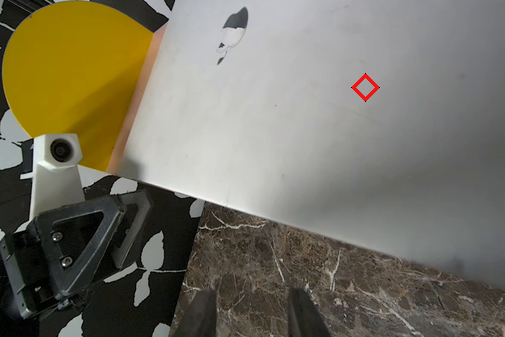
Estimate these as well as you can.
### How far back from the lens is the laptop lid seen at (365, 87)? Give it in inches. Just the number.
4.0

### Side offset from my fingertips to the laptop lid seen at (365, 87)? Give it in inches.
right: 1.7

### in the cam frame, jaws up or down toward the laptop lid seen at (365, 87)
up

